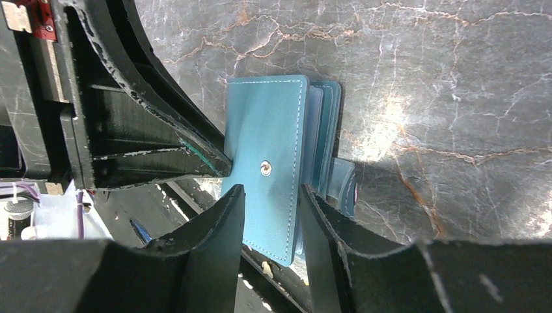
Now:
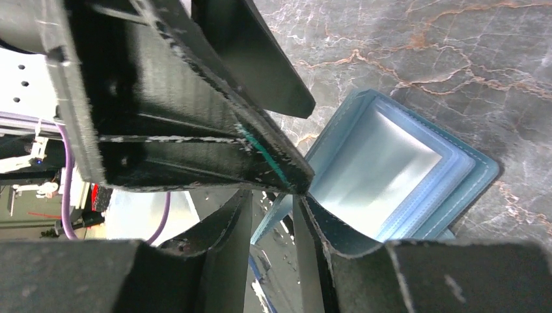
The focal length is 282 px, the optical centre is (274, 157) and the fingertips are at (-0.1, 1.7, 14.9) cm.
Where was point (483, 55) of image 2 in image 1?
[284, 16]
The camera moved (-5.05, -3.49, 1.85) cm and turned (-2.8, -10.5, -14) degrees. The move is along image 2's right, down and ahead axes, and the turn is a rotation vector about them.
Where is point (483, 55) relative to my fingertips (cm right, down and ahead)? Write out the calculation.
In image 1: (284, 16)
Lens distortion: small
Without the rotation = (284, 16) rotated by (2.8, 10.5, 14) degrees = (375, 7)
Shift in x = 375 − 483 = -108 px
Pixels from centre = 375 − 274 = 101 px
Depth = (focal length × move right − pixels from centre × move ahead) / shift = (282 × (-5.05) − 101 × 1.85) / (-108) = (-1424.1 − 186.85) / (-108) = -1610.95 / (-108) = 14.9 cm
Right of the camera ≈ 11.2 cm
Down from the camera ≈ -5.5 cm
From the fingertips = (right, down, depth) − fingertips = (11.2, -5.5, 14.9) − (-0.1, 1.7, 14.9) = (11.3, -7.2, 0.0) cm
Would closing now pinch that exact spot? no
